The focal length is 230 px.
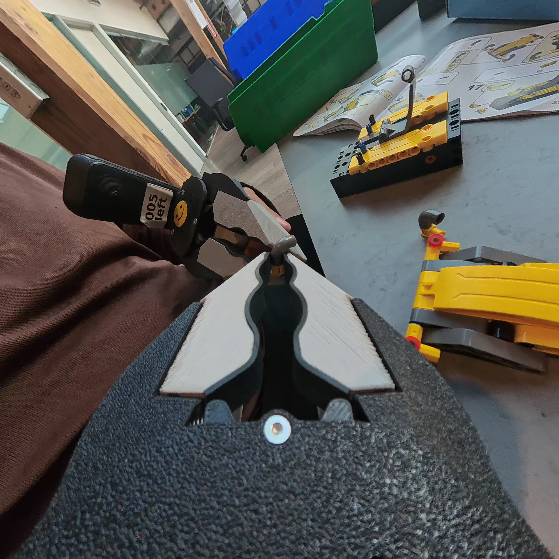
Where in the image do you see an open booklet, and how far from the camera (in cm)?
(484, 60), 23.6 cm

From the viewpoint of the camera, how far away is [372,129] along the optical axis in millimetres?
229

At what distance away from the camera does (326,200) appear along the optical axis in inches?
10.41

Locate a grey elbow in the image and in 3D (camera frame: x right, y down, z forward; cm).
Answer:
(284, 242), at (0.3, -2.2, 14.4)

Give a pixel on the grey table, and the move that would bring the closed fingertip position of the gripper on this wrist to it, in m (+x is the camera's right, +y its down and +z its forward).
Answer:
(378, 242), offset (0.079, -0.016, 0.035)

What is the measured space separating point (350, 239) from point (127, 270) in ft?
0.760

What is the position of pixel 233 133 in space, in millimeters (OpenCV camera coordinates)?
(-870, -2757, 4419)

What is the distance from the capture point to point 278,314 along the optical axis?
0.287m

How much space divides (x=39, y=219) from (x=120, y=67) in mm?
5285

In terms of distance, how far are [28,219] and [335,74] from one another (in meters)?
0.503

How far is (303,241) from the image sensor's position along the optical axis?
260 millimetres

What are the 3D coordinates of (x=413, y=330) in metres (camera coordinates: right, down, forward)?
(0.069, 0.026, 0.121)

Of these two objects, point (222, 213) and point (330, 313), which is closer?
point (330, 313)

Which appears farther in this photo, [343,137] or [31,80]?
[31,80]

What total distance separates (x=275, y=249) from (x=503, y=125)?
0.209 metres

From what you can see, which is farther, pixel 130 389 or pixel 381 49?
pixel 381 49

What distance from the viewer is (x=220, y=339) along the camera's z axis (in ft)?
0.257

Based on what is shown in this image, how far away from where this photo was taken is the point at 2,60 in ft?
1.734

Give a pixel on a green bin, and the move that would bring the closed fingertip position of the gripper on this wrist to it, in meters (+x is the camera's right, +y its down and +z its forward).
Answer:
(302,75), offset (0.041, -0.346, 0.261)

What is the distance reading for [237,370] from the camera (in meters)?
0.068

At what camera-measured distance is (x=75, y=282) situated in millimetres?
205
